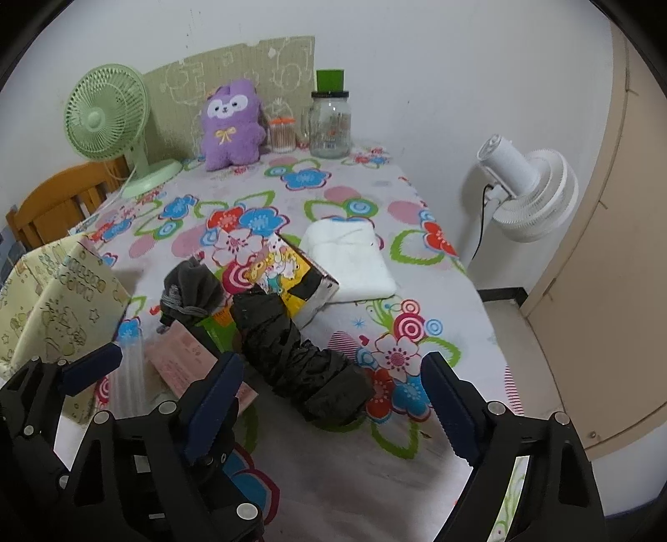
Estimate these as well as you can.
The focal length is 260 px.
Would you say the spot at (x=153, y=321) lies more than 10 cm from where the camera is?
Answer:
yes
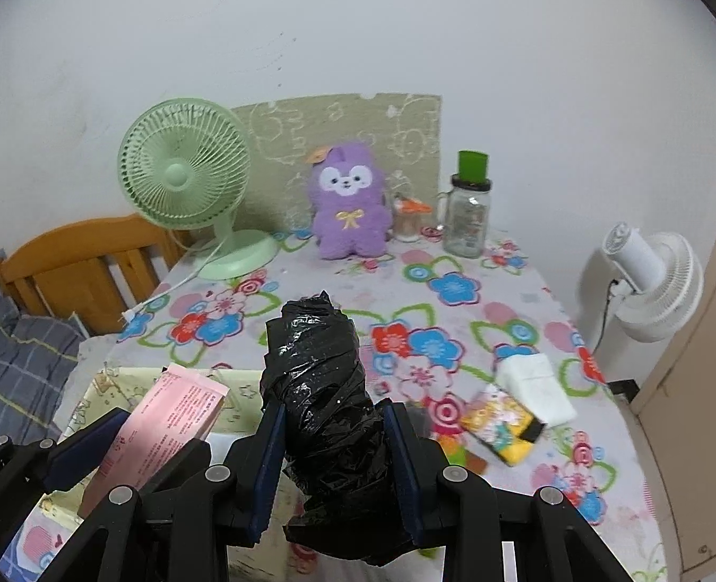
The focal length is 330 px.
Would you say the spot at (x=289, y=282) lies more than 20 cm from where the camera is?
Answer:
yes
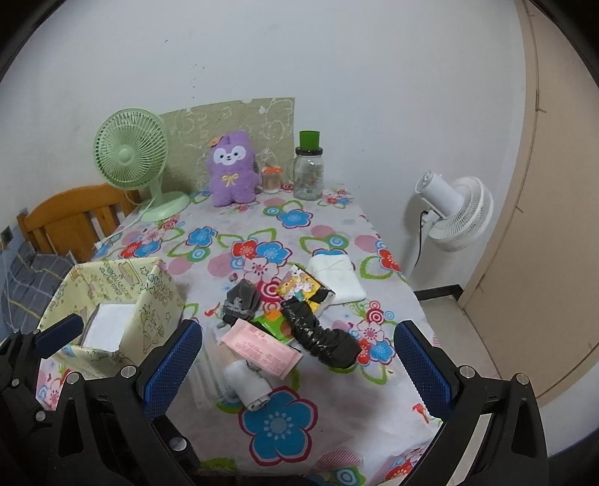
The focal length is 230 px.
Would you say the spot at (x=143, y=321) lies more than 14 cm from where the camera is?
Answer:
yes
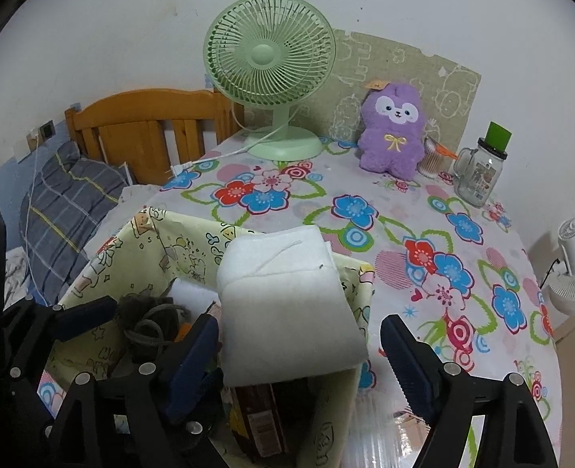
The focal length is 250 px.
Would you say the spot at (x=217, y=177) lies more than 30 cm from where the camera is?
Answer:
yes
